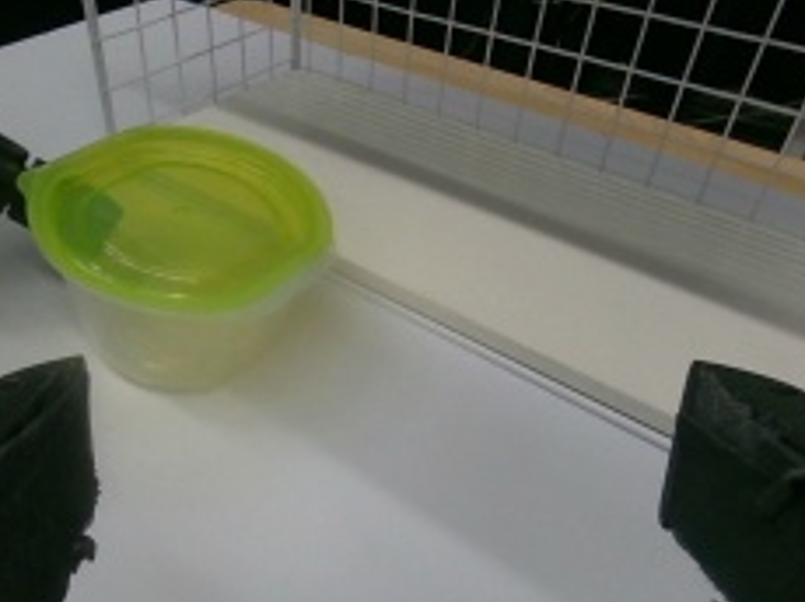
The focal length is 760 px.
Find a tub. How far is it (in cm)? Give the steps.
Position in the image: (180, 250)
Edges: (78, 303), (303, 175)
Size in the image = √((303 − 78)² + (303 − 175)²) = 259 px
Real size ≈ 10.2 cm
Distance = focal length × real size ÷ size in the image = 760 × 10.2 ÷ 259 = 29.9 cm
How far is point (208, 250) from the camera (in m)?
0.29
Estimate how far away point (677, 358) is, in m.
0.29
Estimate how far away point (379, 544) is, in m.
0.24
